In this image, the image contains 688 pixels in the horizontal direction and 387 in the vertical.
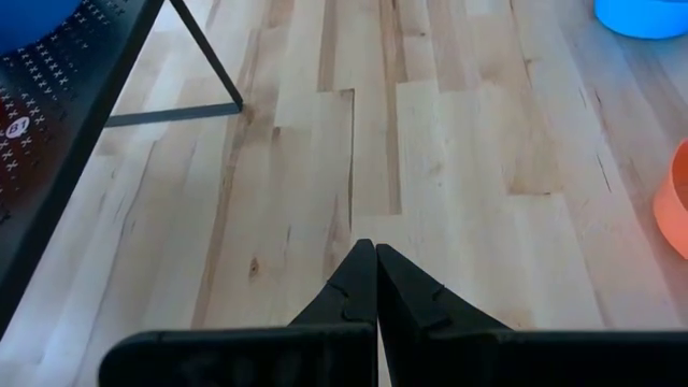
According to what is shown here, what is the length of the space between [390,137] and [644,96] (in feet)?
0.760

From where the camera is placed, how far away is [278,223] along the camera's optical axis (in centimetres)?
31.6

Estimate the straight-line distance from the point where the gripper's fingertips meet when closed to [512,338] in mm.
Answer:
74

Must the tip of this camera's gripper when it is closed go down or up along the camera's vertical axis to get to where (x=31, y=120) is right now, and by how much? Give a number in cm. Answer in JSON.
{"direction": "up", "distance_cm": 6.3}

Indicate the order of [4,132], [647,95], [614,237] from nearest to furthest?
[4,132]
[614,237]
[647,95]

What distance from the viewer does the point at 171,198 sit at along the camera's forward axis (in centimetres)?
35.0

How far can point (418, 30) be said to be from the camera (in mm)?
407

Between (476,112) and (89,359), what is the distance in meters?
0.405

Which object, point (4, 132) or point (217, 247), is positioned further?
point (217, 247)

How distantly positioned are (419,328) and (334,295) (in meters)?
0.018

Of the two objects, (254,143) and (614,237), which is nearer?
(614,237)

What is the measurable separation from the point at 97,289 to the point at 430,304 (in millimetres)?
353

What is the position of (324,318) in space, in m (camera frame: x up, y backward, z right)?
(-0.021, -0.061, -0.004)

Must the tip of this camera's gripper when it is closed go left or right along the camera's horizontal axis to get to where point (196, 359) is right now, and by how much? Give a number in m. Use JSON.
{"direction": "left", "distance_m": 0.026}

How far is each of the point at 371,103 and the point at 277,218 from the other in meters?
0.155

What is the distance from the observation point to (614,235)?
0.260 meters

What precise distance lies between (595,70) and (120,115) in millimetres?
529

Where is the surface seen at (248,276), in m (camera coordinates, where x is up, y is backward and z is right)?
(-0.068, -0.295, -0.084)

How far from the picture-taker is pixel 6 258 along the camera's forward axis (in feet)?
0.506

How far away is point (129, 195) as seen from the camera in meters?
0.362

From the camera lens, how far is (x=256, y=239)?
1.024 feet

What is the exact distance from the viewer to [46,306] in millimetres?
314

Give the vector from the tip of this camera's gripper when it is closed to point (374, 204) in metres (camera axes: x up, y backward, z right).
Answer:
(0.012, -0.198, 0.014)

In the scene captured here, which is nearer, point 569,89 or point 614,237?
point 614,237

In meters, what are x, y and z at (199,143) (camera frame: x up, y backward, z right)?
(0.059, -0.380, -0.162)

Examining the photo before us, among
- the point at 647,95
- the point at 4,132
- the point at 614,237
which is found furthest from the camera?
the point at 647,95

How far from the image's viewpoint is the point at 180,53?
469mm
